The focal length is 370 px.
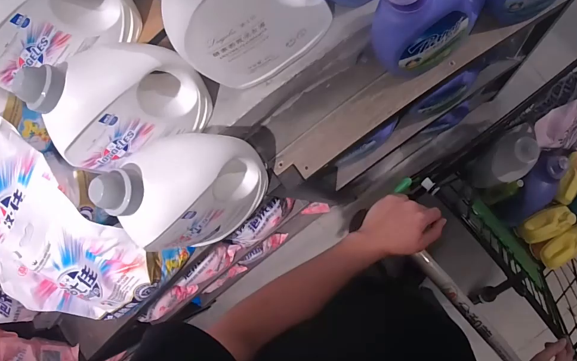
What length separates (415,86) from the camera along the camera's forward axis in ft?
2.149

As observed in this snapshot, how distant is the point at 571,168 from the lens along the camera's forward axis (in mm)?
717

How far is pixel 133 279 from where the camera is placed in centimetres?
60.8

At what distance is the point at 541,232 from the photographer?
2.521ft

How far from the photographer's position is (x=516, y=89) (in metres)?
1.265

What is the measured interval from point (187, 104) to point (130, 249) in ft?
0.848

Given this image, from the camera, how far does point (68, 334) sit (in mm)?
846

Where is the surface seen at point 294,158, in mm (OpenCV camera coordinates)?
(11, -42, 698)

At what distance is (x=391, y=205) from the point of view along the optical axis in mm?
533

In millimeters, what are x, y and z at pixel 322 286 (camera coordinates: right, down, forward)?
(44, 139, 467)

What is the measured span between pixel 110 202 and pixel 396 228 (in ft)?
1.279

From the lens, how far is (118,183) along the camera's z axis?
1.378 feet

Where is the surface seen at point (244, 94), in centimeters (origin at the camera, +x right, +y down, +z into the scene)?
(-7.9, -15.2, 63.1)

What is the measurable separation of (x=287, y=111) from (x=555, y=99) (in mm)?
676

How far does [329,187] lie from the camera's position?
1.027m
